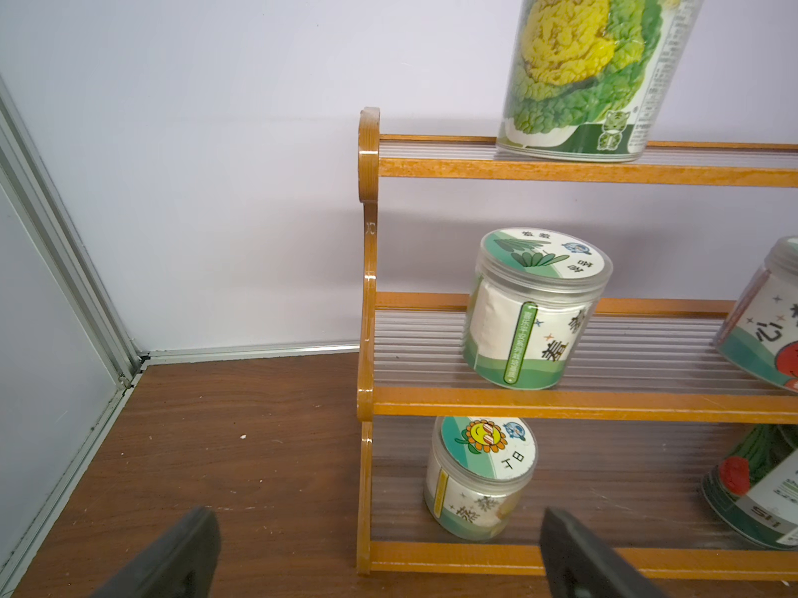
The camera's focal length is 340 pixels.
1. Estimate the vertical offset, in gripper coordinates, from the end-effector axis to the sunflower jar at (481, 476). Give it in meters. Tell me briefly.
You'd move 0.119 m down.
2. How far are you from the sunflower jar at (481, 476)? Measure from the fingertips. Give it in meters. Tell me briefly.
Estimated at 0.183 m.
